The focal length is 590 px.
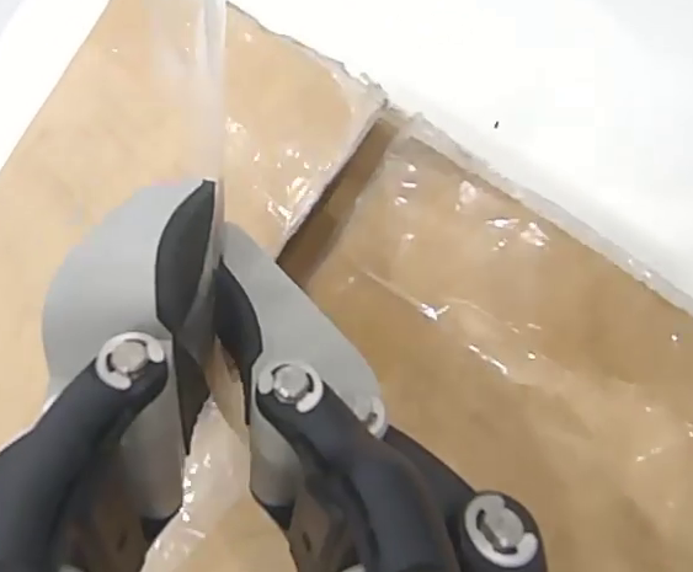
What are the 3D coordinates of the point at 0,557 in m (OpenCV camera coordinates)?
(-0.039, 0.032, 0.063)

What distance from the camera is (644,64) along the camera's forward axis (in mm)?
293

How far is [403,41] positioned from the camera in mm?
333

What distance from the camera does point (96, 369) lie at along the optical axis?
8.5 centimetres

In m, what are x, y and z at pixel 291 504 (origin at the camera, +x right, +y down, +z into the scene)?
(-0.008, 0.033, 0.093)

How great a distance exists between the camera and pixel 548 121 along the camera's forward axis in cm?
30.3

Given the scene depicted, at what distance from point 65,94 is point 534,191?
8.66 inches

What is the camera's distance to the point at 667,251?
0.280m

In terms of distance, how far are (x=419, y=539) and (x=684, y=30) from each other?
0.298 metres

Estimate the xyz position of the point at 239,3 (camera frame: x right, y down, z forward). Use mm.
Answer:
(-69, -191, 377)

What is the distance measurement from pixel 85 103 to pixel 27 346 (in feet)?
0.270

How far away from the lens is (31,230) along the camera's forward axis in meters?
0.180

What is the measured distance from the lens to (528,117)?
1.003 ft

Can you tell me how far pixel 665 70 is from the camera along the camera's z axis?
28.9 centimetres

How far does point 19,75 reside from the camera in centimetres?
44.0

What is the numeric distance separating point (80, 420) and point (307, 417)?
0.106ft

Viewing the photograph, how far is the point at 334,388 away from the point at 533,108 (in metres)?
0.251
